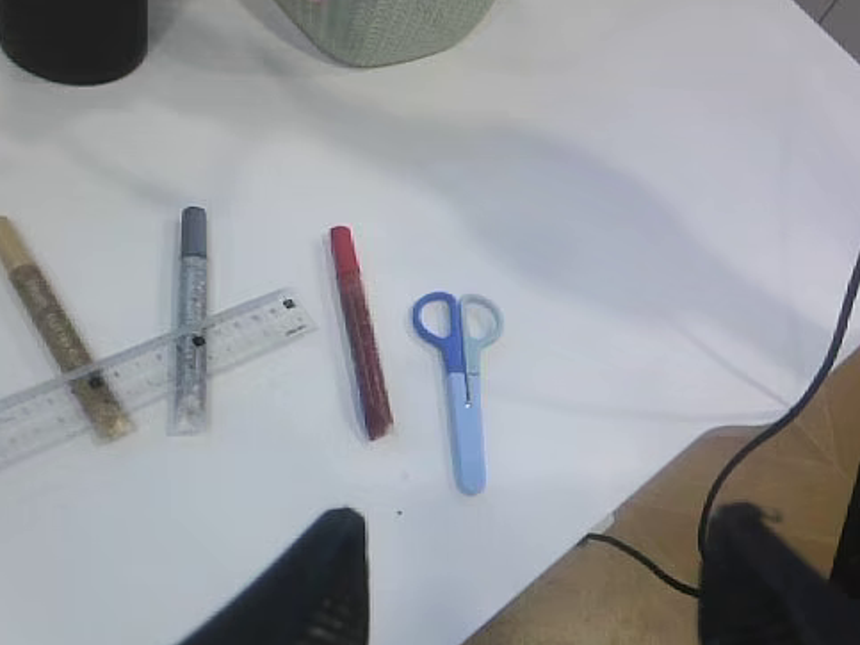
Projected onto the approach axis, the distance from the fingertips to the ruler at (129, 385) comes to 27.5 cm.
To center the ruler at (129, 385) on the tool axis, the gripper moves 18.8 cm left and 9.7 cm down.
